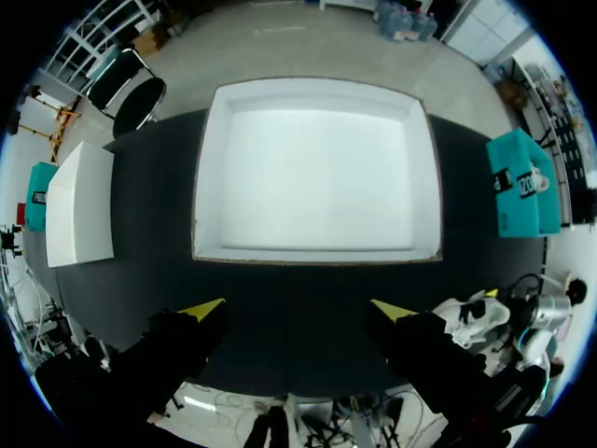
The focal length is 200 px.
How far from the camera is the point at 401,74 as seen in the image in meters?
0.896

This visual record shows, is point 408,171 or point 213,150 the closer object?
point 213,150

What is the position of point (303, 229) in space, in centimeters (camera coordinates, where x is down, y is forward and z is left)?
(0.0, 34.6, -0.9)

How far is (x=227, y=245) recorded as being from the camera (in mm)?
346

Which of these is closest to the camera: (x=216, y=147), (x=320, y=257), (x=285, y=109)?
(x=320, y=257)

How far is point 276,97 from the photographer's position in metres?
0.295

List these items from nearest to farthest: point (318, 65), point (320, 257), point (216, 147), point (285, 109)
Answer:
point (320, 257) → point (216, 147) → point (285, 109) → point (318, 65)

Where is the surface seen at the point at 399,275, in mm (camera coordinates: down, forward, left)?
(93, 347, -200)

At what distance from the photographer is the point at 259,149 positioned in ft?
1.140

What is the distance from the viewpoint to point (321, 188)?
34.7cm

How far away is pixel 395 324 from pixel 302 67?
1331 millimetres

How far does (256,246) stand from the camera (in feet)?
1.136

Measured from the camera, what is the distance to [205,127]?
0.824ft

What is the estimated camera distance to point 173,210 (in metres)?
0.350

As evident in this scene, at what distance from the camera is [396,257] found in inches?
10.33

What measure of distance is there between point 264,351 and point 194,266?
225 mm

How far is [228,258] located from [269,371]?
0.292 meters

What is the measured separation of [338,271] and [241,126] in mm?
340

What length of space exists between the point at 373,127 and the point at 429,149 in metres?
0.132

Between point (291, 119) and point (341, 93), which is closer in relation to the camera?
point (341, 93)

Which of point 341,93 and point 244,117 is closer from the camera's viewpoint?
point 341,93

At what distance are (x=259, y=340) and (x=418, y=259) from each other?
326 millimetres

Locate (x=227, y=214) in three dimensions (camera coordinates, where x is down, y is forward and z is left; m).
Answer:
(-0.027, 0.346, 0.132)
